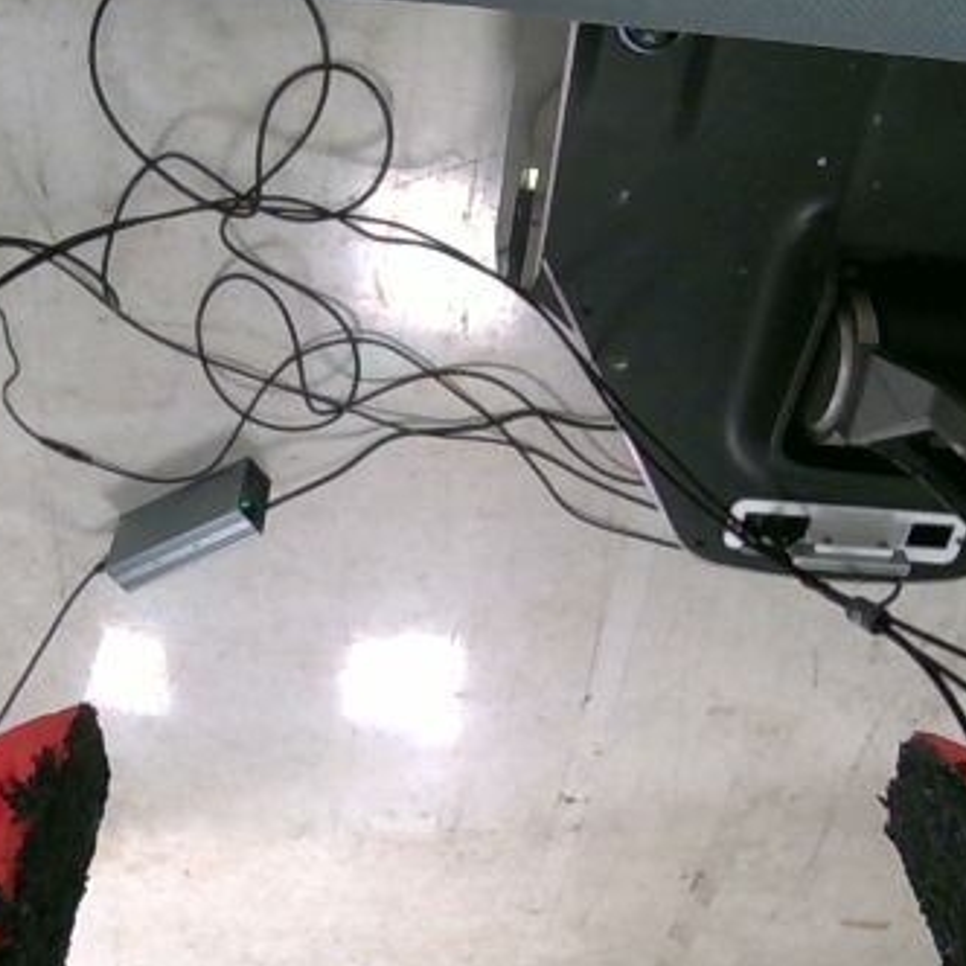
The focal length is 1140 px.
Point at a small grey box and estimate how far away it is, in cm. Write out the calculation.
Pixel: (210, 513)
Endpoints: (106, 561), (270, 487)
Apparent size = √((270 - 106)² + (561 - 487)²) = 180 px
Physical size ≈ 21.9 cm
Depth = focal length · physical size / apparent size = 1140 · 21.9 / 180 = 138.7 cm
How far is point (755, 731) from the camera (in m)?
1.717
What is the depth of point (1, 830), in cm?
8.0
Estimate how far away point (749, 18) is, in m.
0.188
